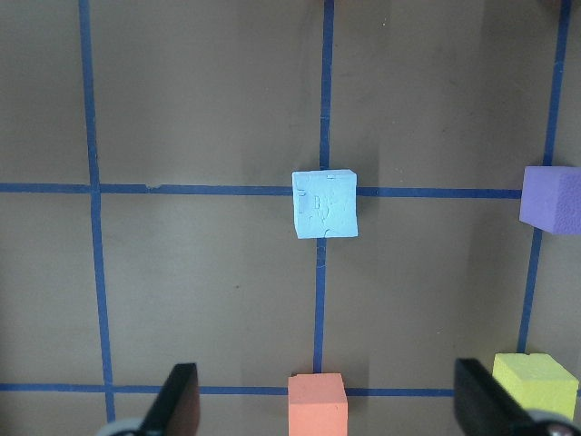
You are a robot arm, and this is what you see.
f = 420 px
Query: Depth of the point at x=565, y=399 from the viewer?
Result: ~0.42 m
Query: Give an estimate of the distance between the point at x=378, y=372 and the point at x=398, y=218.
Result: ~0.18 m
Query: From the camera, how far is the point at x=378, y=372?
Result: ~0.49 m
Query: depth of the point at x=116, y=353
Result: ~0.49 m
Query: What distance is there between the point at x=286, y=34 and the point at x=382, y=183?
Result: ~0.18 m
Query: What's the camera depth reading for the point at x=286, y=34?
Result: ~0.42 m
